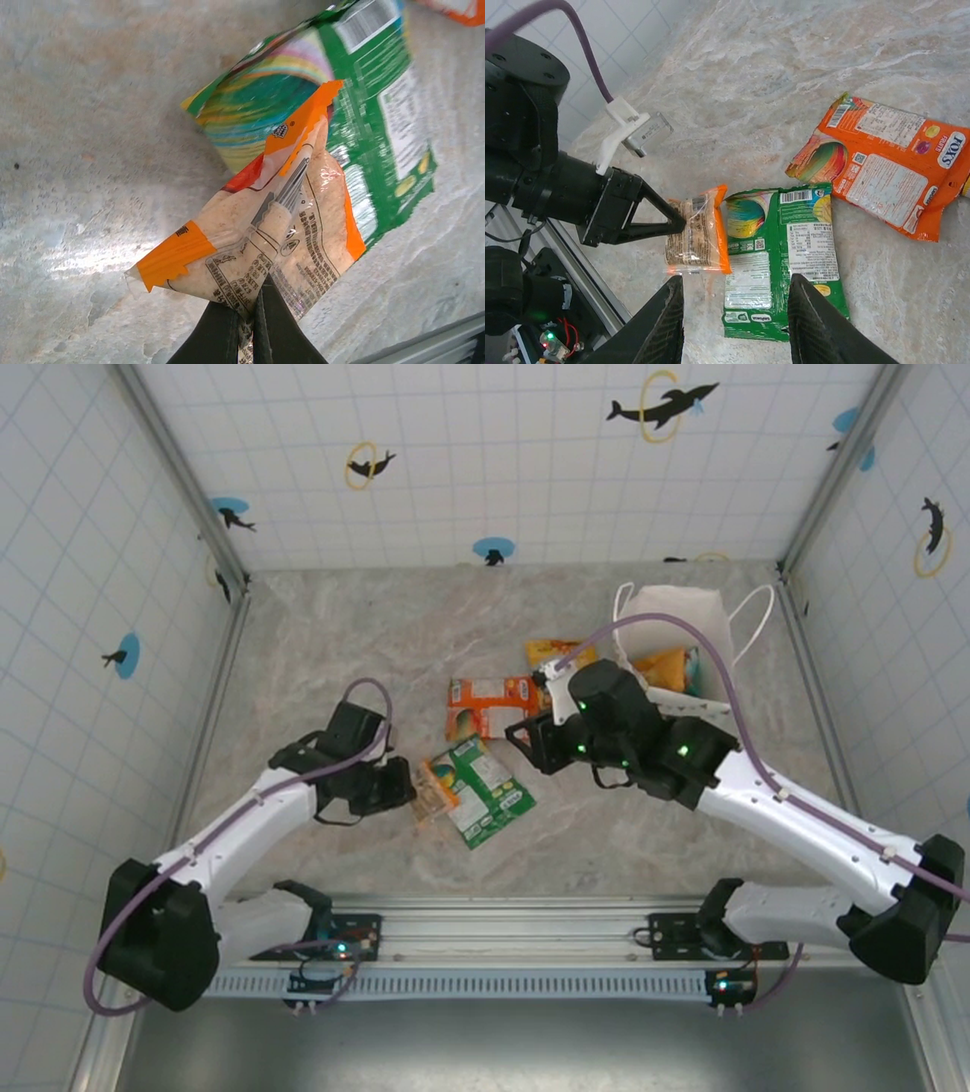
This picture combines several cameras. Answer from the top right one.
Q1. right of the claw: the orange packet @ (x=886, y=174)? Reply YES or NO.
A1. YES

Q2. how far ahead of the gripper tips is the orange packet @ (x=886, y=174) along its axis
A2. 0.214 metres

